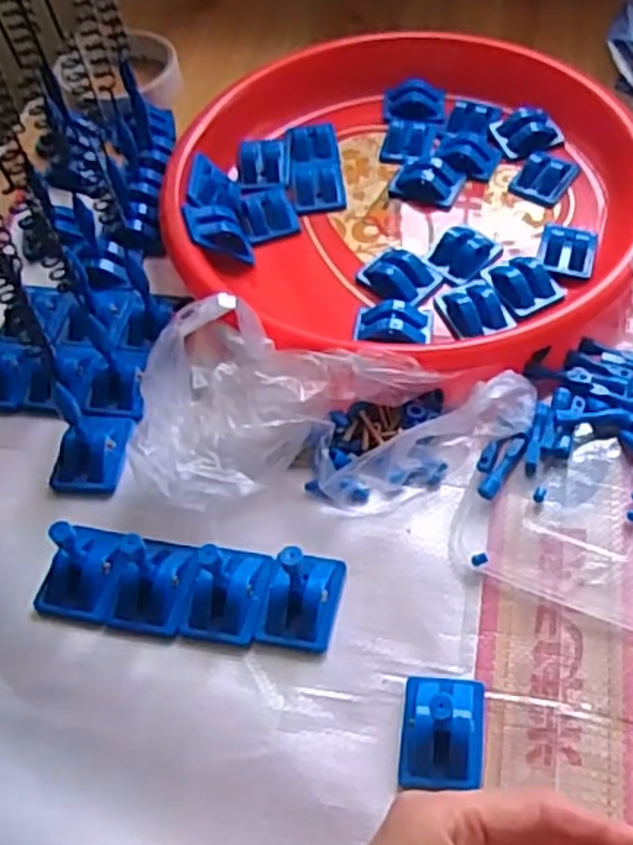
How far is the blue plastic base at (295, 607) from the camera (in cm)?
36.6
